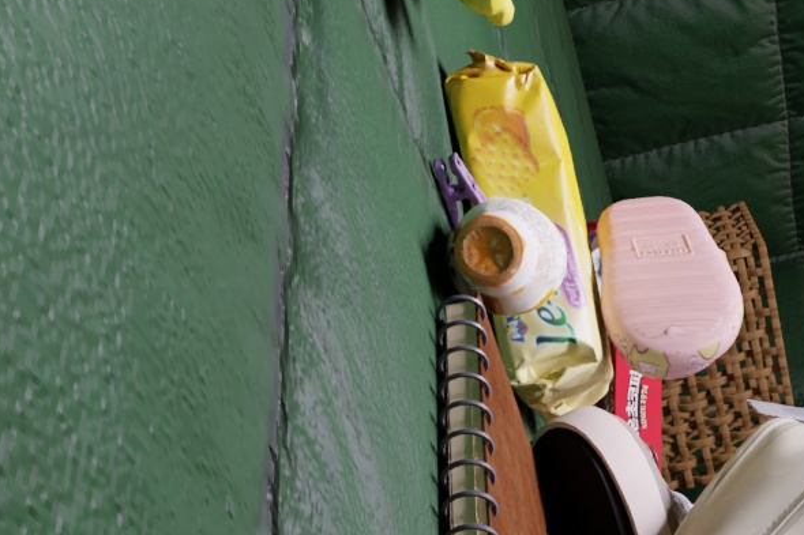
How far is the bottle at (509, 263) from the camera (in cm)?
67.1
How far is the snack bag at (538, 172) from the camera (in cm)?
85.0
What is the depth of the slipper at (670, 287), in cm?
87.0
